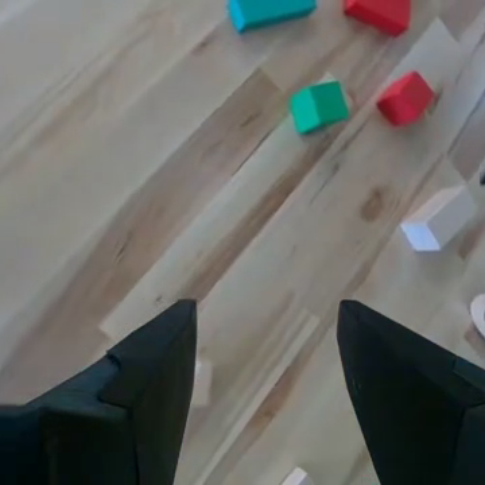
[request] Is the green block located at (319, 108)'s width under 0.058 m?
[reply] Yep.
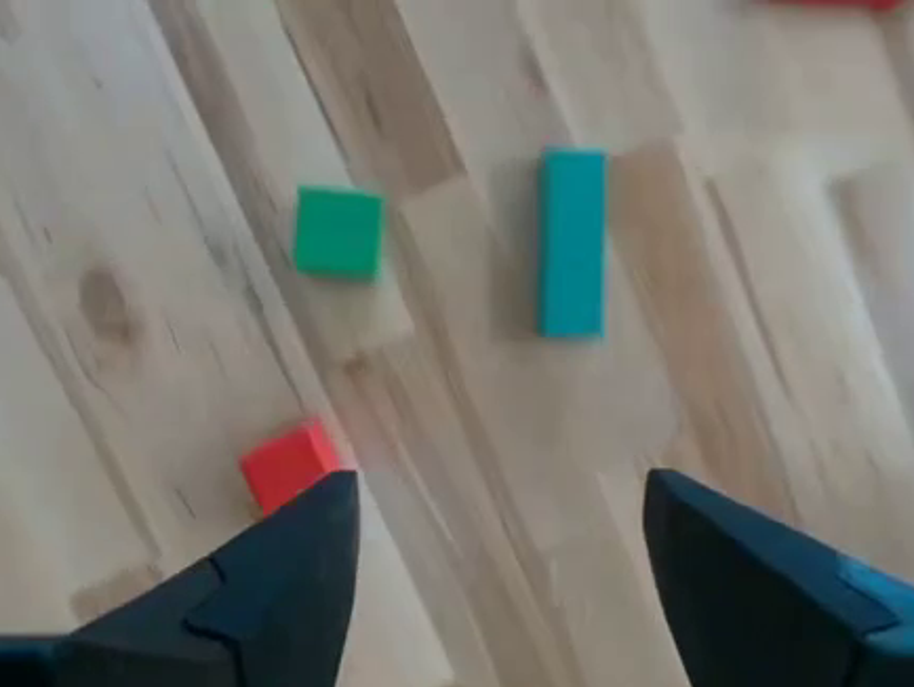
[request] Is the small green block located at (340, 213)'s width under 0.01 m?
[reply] Nope.
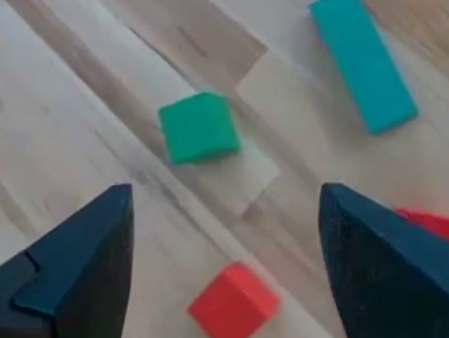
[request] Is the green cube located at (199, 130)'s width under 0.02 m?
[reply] Nope.
